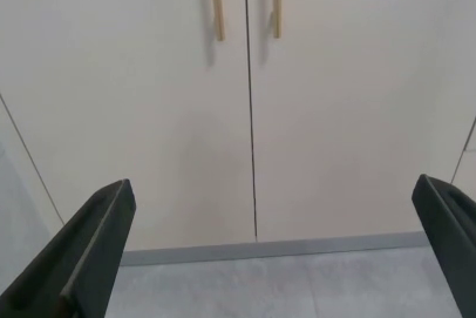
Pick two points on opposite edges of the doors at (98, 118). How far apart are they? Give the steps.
Physical span: about 36.9 cm
Edge pixels: (15, 122), (249, 113)
Apparent span = sqrt((249 - 15)^2 + (122 - 113)^2) = 234 px
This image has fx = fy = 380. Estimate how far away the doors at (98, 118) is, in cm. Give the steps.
Depth = focal length * physical span / apparent span = 380 * 36.9 / 234 = 59.9 cm
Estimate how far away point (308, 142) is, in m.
0.661
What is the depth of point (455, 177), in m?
0.740
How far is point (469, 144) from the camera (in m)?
0.688
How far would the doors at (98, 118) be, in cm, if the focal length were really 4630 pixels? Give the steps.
Depth = focal length * physical span / apparent span = 4630 * 36.9 / 234 = 730.1 cm
